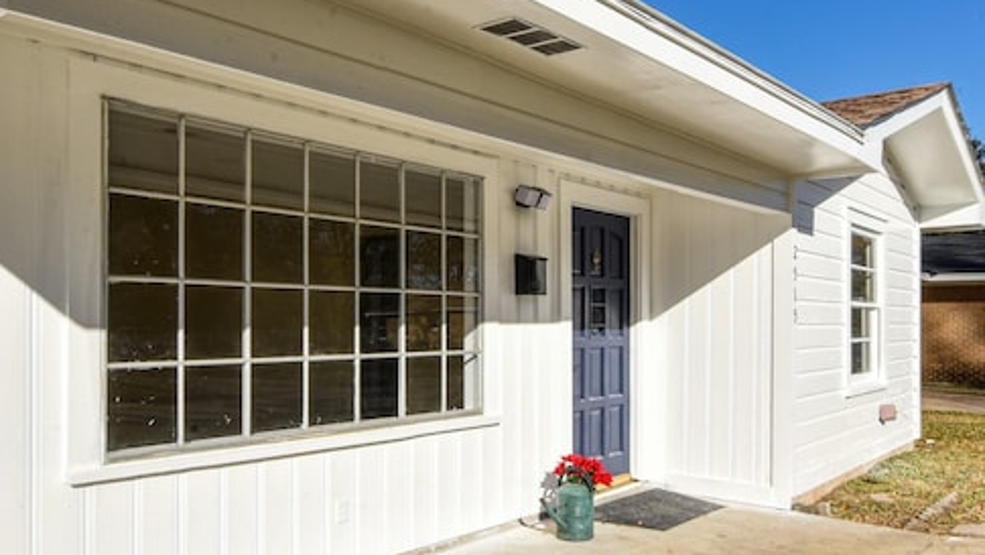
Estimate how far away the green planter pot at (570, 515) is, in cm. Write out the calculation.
Opposite edges: (572, 483), (572, 541)
Real size ≈ 34.2 cm
Size in pixels = 541 - 483 = 58 px
Focal length ≈ 900 px
Depth = focal length · real size / size in pixels = 900 · 34.2 / 58 = 530.7 cm
